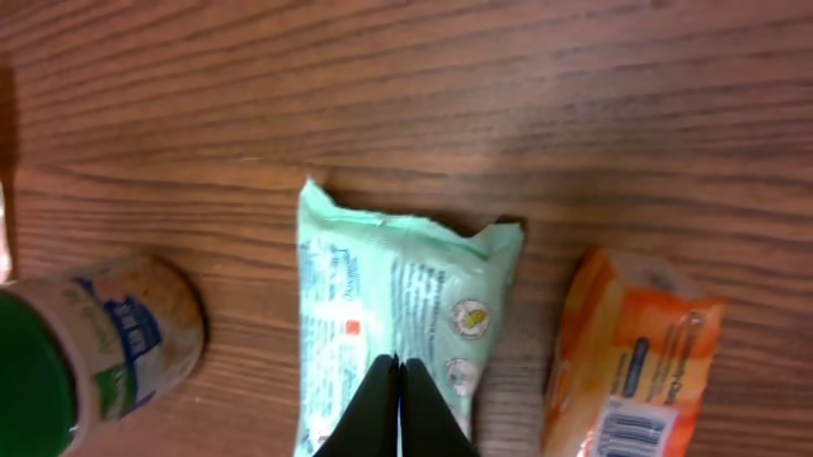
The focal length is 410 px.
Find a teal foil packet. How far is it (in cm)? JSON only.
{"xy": [404, 283], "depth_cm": 13.3}
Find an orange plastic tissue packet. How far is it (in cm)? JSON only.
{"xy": [639, 334], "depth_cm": 8.9}
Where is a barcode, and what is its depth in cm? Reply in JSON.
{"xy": [637, 424], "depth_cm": 9.3}
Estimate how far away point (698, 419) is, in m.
0.14
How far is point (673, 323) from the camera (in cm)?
8.7
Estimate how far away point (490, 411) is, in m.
0.16
